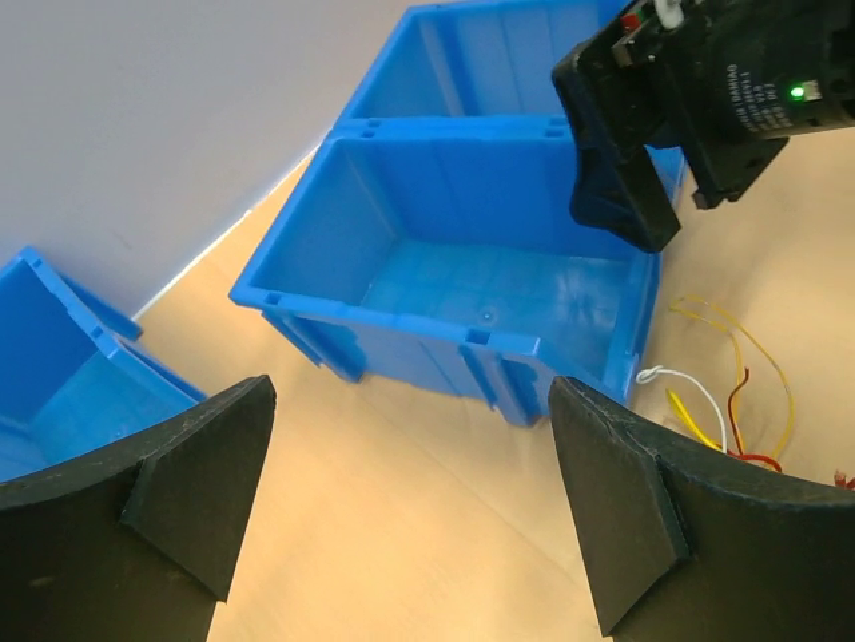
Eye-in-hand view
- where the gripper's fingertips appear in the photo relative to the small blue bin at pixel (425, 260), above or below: below
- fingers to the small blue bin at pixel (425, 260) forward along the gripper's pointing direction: 24 cm
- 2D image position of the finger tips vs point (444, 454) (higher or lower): higher
